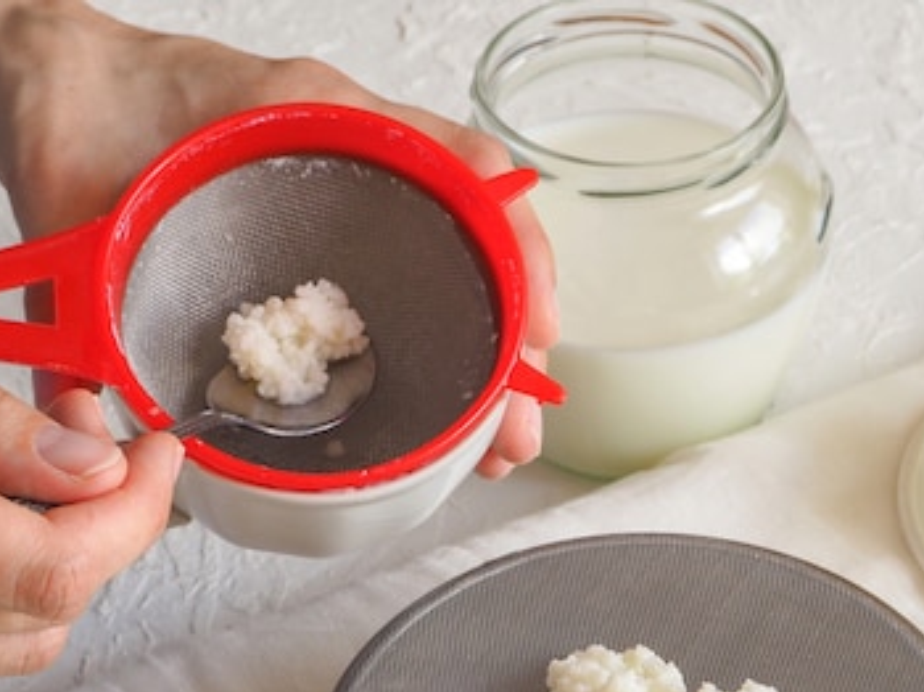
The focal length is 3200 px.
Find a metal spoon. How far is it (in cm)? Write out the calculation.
Position in the image: (283, 415)
Opposite edges: (170, 426), (373, 384)
Span in pixels = √((373 - 170)² + (426 - 384)²) = 207 px
Actual span ≈ 5.0 cm
Distance = focal length × actual span / span in pixels = 3200 × 5.0 / 207 = 77.3 cm
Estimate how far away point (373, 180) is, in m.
0.794
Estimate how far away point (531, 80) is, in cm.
92.6
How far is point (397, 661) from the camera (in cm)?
79.1
